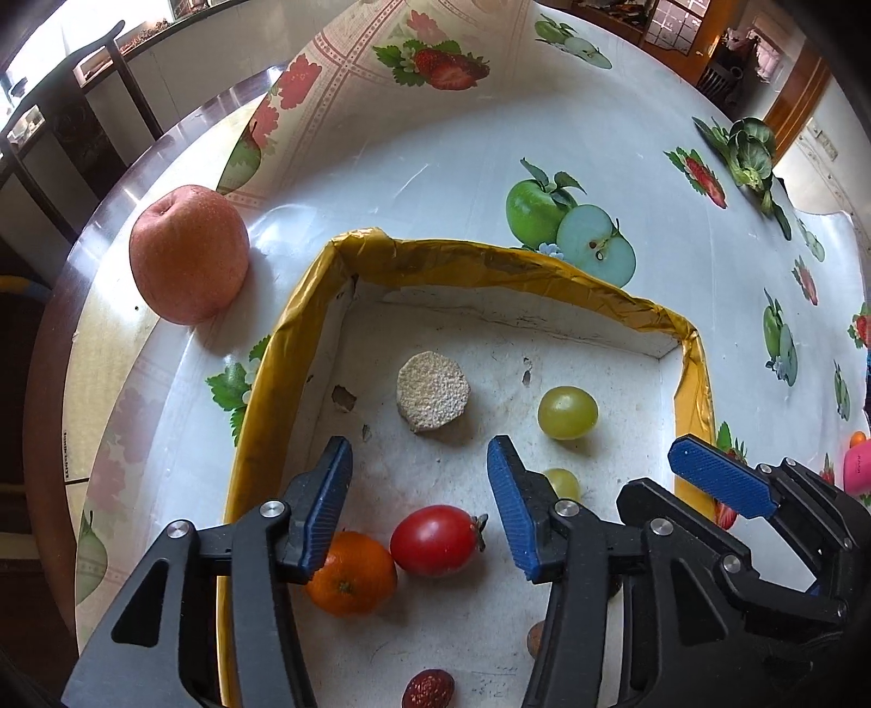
To place the tomato at (436,539) at the green grape, would a person move it down or up in the picture?
a) up
b) down
a) up

For horizontal centring in the photo, must the green grape travel left or right?
a) right
b) left
b) left

If the orange at (354,572) were slid to the box at (289,349), which way would it move in the image, down or up?
a) up
b) down
a) up

Considering the location of the apple at (188,254), what displacement along the camera's left/right, up/down and forward/back would the tomato at (436,539) need to reach it?
a) 11.1 cm to the right, 11.1 cm down and 1.7 cm forward
b) 11.1 cm to the left, 11.1 cm up and 1.7 cm forward
c) 11.1 cm to the right, 11.1 cm up and 1.7 cm forward
d) 11.1 cm to the left, 11.1 cm down and 1.7 cm forward
b) 11.1 cm to the left, 11.1 cm up and 1.7 cm forward

Select right or left: which side of the box at (289,349) is the tomato at (436,539) on in the image?
a) left
b) right
b) right

Hey, quick question: would the pale foam disc be too wide for the gripper if the fingers open to 1.6 cm?
a) No
b) Yes
b) Yes

Seen in the photo, is the green grape positioned left or right of the orange at (354,572)?
a) left
b) right
b) right

Where is the pale foam disc relative to the apple in the image, left or right?
a) right
b) left
a) right

